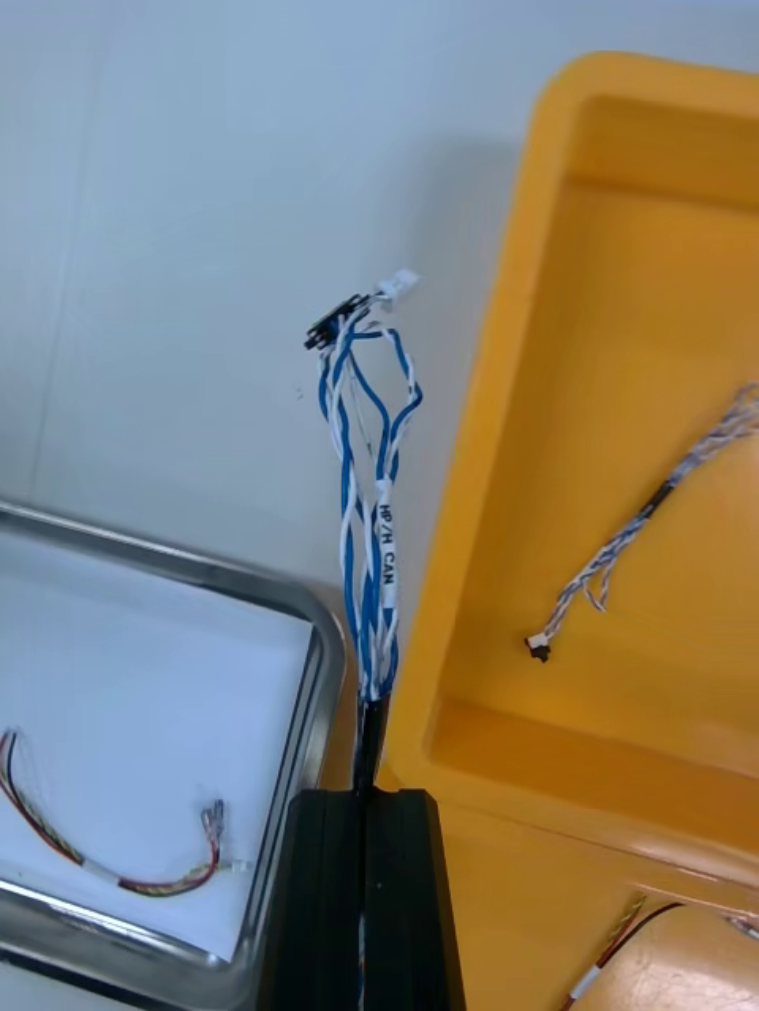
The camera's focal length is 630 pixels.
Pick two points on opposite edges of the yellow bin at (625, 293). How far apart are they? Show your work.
Real size ≈ 30.9 cm
Edges: (572, 65), (572, 836)
Size in the image = 836 - 65 = 771 px
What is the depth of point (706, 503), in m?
0.30
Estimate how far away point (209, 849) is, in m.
0.35
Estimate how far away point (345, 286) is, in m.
0.32
